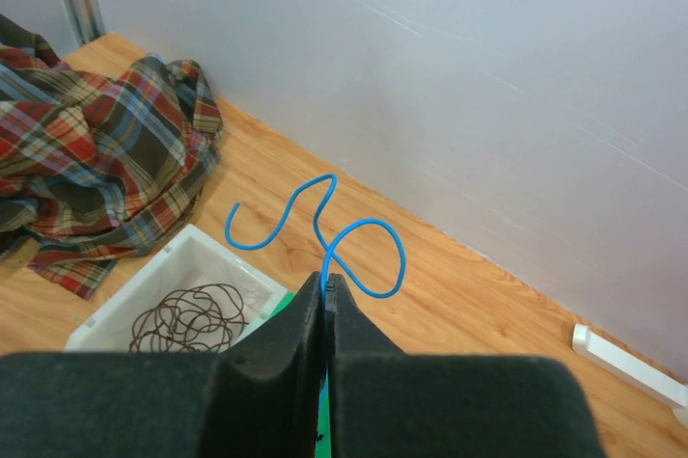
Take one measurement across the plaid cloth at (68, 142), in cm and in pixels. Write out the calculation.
True size ≈ 20.2 cm
Endpoints: (36, 271), (86, 73)
Size in the image = √((86 − 36)² + (271 − 73)²) = 204 px
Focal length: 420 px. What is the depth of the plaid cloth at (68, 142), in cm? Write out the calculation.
Depth = focal length × true size / size in the image = 420 × 20.2 / 204 = 41.6 cm
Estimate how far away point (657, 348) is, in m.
0.55
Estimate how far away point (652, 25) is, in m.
0.31
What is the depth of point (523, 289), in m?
0.57
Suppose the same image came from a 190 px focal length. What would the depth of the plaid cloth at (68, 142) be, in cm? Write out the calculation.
Depth = focal length × true size / size in the image = 190 × 20.2 / 204 = 18.8 cm
